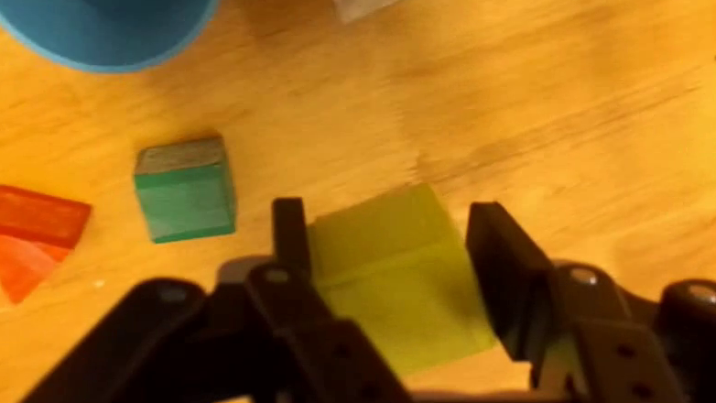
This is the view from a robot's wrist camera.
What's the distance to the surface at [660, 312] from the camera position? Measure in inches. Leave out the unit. 5.0
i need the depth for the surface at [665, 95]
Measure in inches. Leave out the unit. 12.6
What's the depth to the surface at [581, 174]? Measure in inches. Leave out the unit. 13.2
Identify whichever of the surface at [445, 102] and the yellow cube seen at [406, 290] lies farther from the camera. surface at [445, 102]
